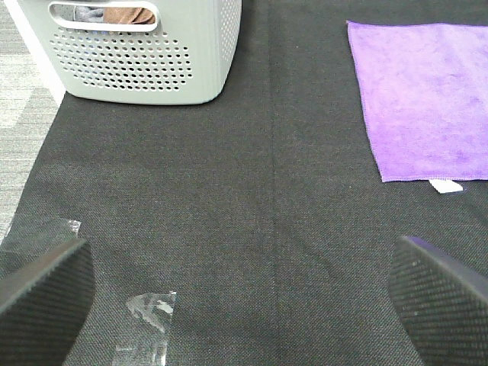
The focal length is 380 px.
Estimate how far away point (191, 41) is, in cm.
38.8
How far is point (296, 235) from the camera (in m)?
0.349
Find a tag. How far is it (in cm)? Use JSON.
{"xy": [444, 186], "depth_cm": 38.0}
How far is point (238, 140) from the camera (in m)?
0.424
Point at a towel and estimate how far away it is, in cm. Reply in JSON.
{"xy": [422, 74], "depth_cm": 48.8}
